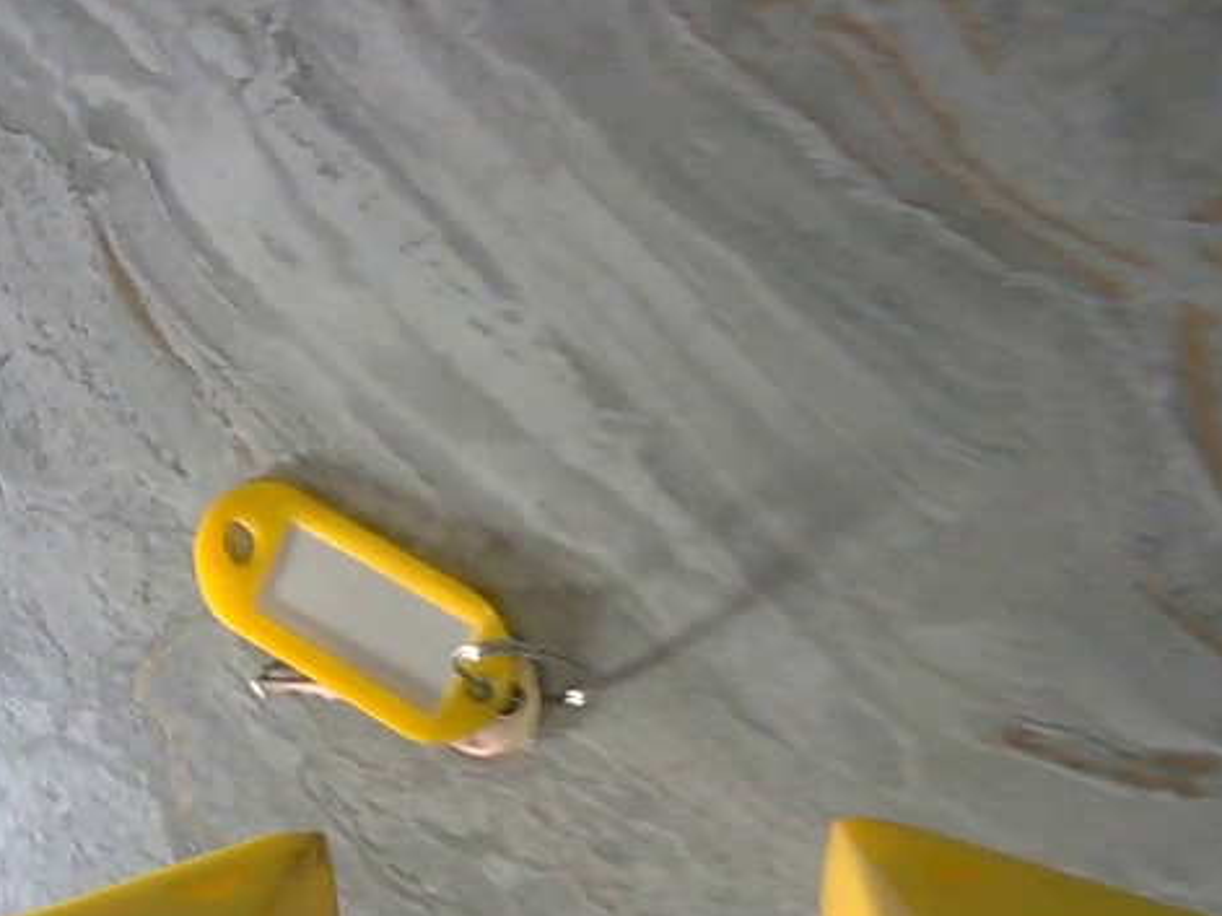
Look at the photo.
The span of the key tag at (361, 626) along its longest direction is 5.3 cm.
